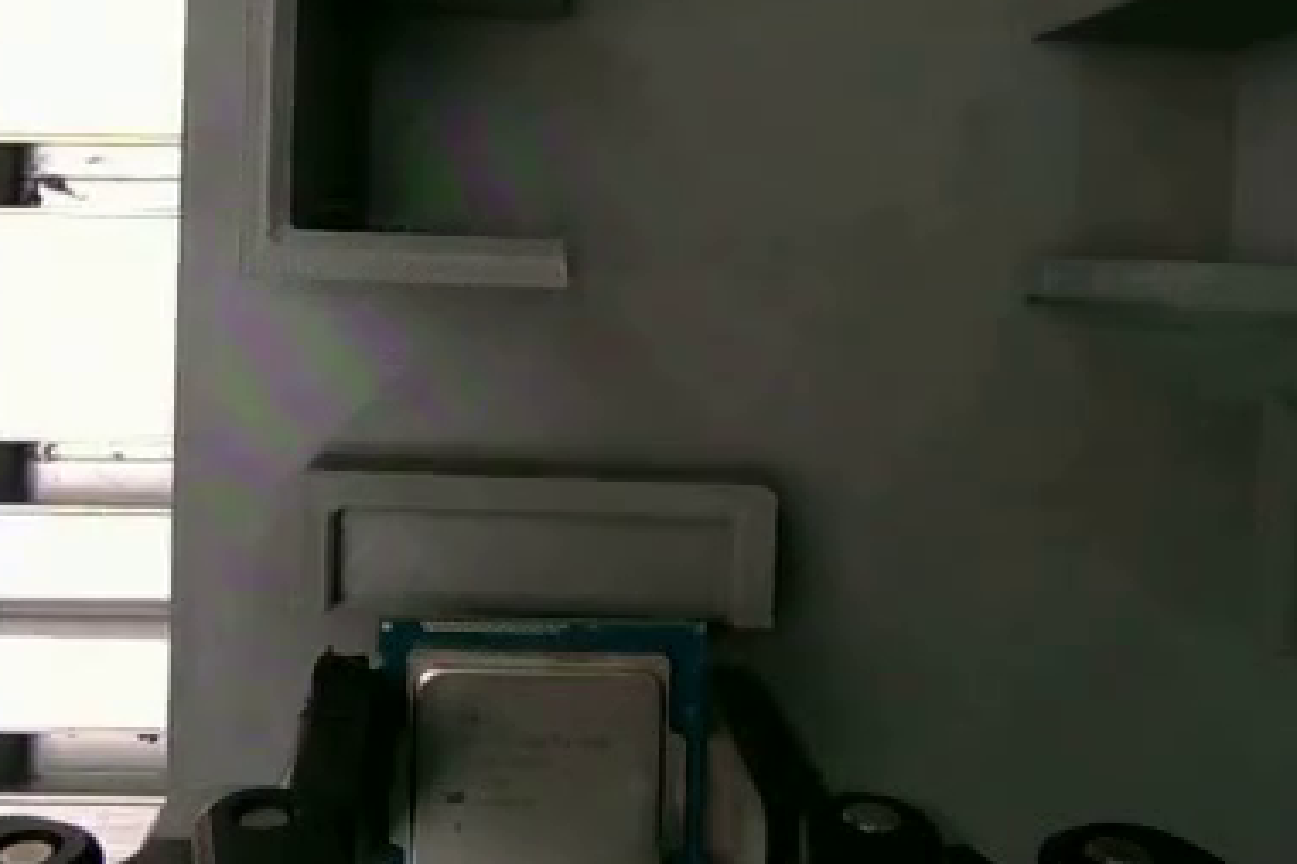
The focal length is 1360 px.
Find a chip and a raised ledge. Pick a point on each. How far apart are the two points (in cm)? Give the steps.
Chip: pixel (540, 793), depth ≈ 15.5 cm
Raised ledge: pixel (540, 544), depth ≈ 16.6 cm
Gap in the image plane ≈ 2.7 cm
Depth gap = 16.6 - 15.5 = 1.1 cm
Distance = √(gap in the image plane² + depth gap²) = √(2.7² + 1.1²) = 2.9 cm
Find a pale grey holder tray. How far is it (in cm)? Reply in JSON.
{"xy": [933, 435], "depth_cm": 17.4}
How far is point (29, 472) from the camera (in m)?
0.186
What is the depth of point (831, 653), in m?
0.176
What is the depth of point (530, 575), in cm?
16.6
